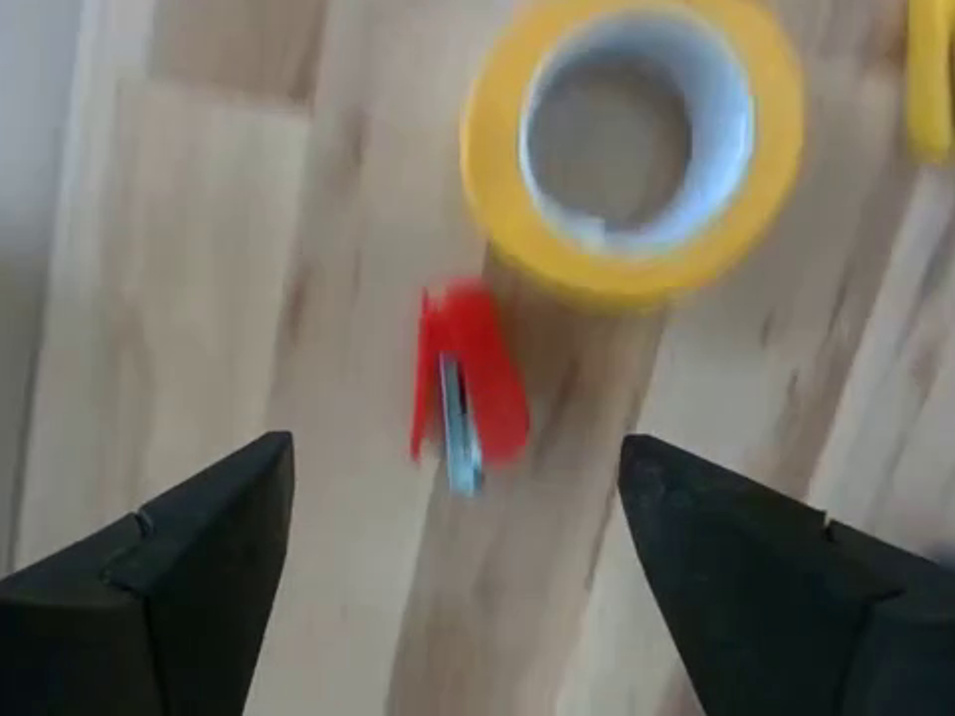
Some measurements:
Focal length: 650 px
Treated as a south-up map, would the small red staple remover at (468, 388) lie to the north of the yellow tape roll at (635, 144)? Yes.
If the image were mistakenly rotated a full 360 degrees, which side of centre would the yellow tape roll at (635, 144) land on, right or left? Right.
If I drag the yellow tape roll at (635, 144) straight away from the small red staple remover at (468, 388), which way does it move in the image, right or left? Right.
